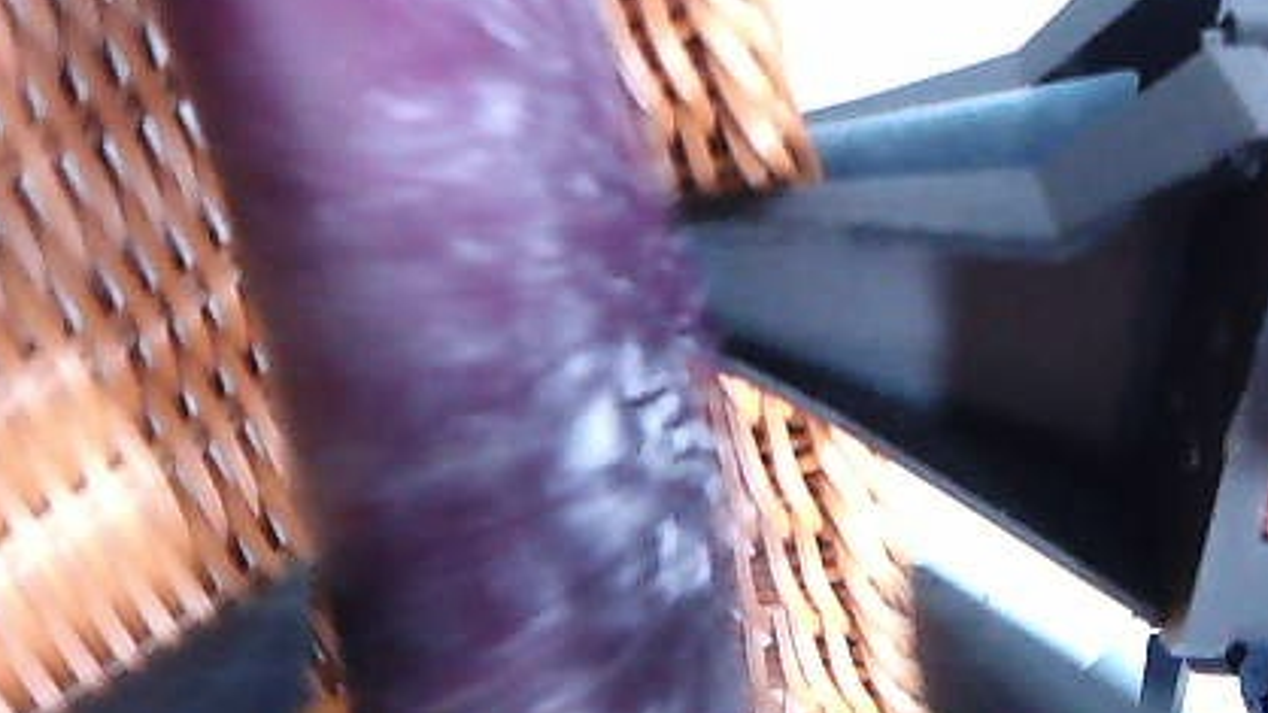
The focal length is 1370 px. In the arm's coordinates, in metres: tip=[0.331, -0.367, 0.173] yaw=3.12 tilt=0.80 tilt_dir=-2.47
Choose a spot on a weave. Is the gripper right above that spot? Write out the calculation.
Weave: at (201, 386)
Spot straight below the gripper: (610, 599)
Gap right in the picture: about -0.008 m
Gap up in the picture: about 0.025 m
Picture right, in the arm's axes = (cos(yaw), sin(yaw)) = (cos(3.12), sin(3.12)) = (-1.000, 0.022)
Picture up, in the arm's axes = (-sin(yaw), cos(yaw)) = (-0.022, -1.000)
Move = gap right * picture right + gap up * picture up = -0.008 * (-1.000, 0.022) + 0.025 * (-0.022, -1.000) = (0.007, -0.025) m
New position = tip + move = (0.331, -0.367) + (0.007, -0.025) = (0.338, -0.392) m
Distance to move = sqrt(0.007^2 + (-0.025)^2) = 0.026 m
Lined up (within 0.02 m)? 0.026 >= 0.02, so no
